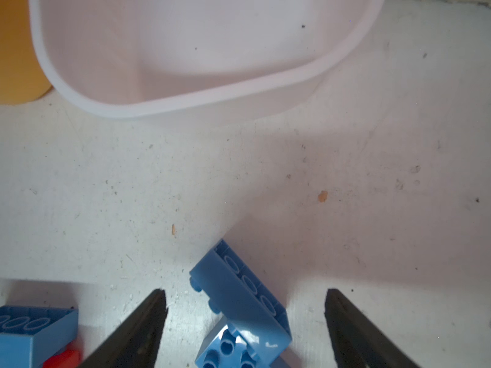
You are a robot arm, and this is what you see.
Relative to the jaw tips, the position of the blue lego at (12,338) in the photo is lower.
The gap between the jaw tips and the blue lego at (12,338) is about 15.4 cm.
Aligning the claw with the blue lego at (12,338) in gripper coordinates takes 14.4 cm to the left and 5.3 cm down.
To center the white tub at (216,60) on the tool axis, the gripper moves 1.7 cm to the left and 9.5 cm up.
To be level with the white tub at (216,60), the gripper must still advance 11.2 cm.
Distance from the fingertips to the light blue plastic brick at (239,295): 2.7 cm.
